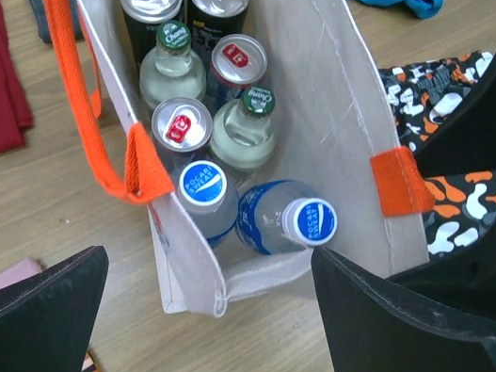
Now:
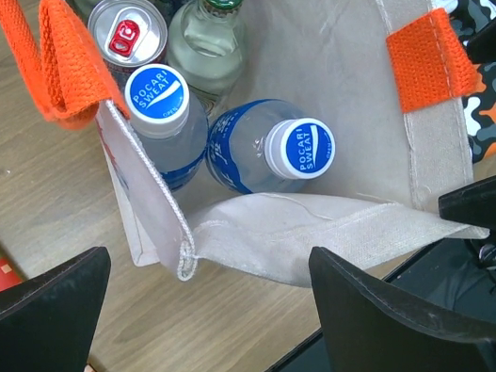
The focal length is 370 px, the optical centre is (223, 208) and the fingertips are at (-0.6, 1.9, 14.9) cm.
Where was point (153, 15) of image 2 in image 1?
[202, 111]
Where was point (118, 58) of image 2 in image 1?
[172, 144]
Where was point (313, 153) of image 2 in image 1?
[319, 225]
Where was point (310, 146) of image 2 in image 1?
[316, 220]
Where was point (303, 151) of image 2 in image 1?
[311, 223]
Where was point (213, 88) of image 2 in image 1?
[245, 168]
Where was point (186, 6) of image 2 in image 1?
[229, 104]
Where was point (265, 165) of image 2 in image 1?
[282, 232]
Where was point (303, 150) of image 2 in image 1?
[311, 222]
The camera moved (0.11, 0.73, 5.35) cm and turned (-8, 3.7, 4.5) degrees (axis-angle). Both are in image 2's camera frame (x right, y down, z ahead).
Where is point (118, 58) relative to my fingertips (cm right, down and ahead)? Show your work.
In image 1: (172, 144)
Lens distortion: small
Without the rotation = (172, 144) rotated by (8, -3.7, -4.5) degrees = (138, 93)
Shift in y = 93 - 58 = 35 px
Pixels from centre = 93 - 208 = -115 px
Depth = (focal length × move down - pixels from centre × move ahead) / shift = (370 × 0.73 - (-115) × 5.35) / 35 = (270.1 - (-615.25)) / 35 = 885.35 / 35 = 25.3 cm
Right of the camera = (x - centre x) × depth / focal length = (118 - 223) × 25.3 / 370 = -7.2 cm
Down from the camera = (y - centre y) × depth / focal length = (58 - 208) × 25.3 / 370 = -10.3 cm
Offset = (right, down, depth) - fingertips = (-7.2, -10.3, 25.3) - (-0.6, 1.9, 14.9) = (-6.6, -12.2, 10.4) cm
If I closed now, would that point be between the fingertips? no
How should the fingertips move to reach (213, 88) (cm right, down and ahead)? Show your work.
In image 1: (245, 168)
Lens distortion: small
Without the rotation = (245, 168) rotated by (8, -3.7, -4.5) degrees = (216, 114)
Shift in y = 114 - 88 = 26 px
Pixels from centre = 114 - 208 = -94 px
Depth = (focal length × move down - pixels from centre × move ahead) / shift = (370 × 0.73 - (-94) × 5.35) / 26 = (270.1 - (-502.9)) / 26 = 773 / 26 = 29.7 cm
Right of the camera = (x - centre x) × depth / focal length = (213 - 223) × 29.7 / 370 = -0.8 cm
Down from the camera = (y - centre y) × depth / focal length = (88 - 208) × 29.7 / 370 = -9.6 cm
Offset = (right, down, depth) - fingertips = (-0.8, -9.6, 29.7) - (-0.6, 1.9, 14.9) = (-0.2, -11.5, 14.8) cm
If I closed now, would that point be between the fingertips? no
